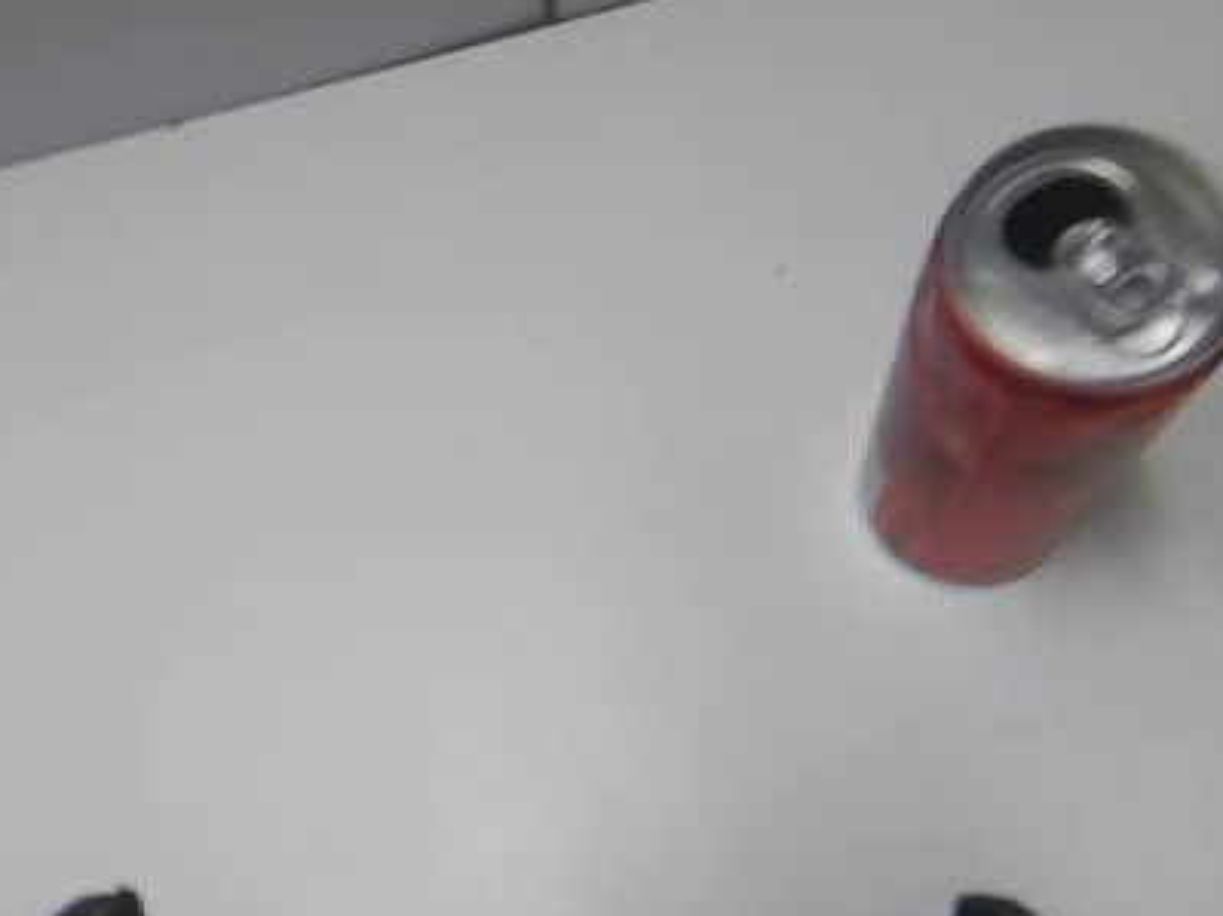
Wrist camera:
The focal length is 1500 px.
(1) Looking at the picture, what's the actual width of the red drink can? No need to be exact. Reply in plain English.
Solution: 5 centimetres wide.
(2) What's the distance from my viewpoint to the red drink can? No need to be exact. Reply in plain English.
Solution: Somewhere near 27 centimetres.
